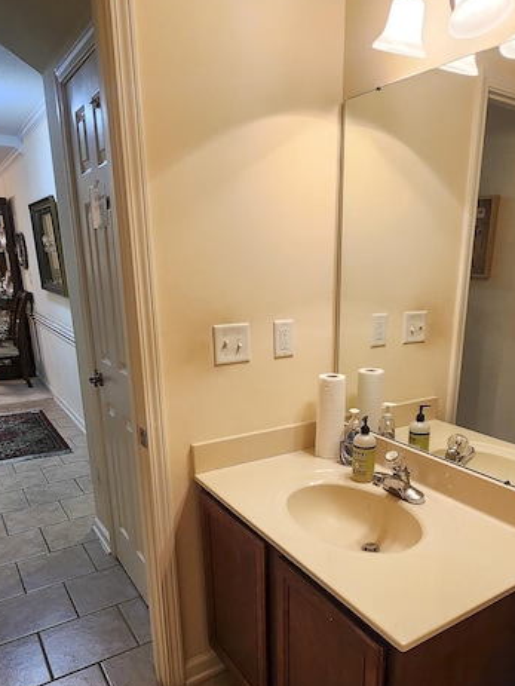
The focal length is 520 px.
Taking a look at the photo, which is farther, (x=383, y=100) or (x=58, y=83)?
(x=58, y=83)

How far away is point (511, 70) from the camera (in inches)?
50.4

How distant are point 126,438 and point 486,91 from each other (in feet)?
5.64

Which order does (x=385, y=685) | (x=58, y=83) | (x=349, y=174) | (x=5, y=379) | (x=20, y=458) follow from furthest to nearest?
(x=5, y=379), (x=20, y=458), (x=58, y=83), (x=349, y=174), (x=385, y=685)

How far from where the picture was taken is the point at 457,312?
1482 mm

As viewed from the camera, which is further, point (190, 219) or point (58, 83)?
point (58, 83)

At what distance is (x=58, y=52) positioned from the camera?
2354mm

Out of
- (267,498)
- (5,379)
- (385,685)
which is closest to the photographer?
(385,685)

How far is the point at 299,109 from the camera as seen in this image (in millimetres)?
1720

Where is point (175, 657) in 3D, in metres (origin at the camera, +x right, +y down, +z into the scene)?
(-0.28, 1.10, 1.71)

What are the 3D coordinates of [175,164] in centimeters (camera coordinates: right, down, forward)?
(-21, -46, 154)

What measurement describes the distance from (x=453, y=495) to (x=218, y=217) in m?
1.05

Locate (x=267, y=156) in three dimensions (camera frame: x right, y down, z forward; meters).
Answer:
(0.05, -0.53, 1.68)

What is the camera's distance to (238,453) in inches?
67.2

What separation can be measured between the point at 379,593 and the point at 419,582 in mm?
99

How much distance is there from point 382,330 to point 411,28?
811 mm

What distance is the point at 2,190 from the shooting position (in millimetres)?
6929

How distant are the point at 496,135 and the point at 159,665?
1.94 m

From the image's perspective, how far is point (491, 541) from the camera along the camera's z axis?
1.17 m

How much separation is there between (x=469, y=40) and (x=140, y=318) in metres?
1.11

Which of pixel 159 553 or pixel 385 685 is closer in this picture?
pixel 385 685

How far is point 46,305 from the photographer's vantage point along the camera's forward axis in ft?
17.6

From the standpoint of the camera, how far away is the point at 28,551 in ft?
8.77
